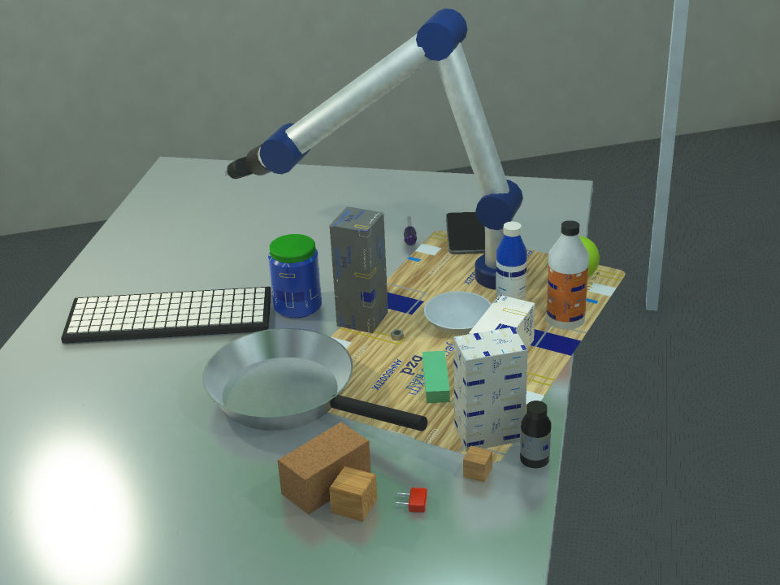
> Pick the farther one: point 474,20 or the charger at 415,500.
Point 474,20.
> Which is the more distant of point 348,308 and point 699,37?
Point 699,37.
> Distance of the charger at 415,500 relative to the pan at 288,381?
Roughly 0.36 m.
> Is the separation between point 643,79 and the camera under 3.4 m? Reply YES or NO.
NO.
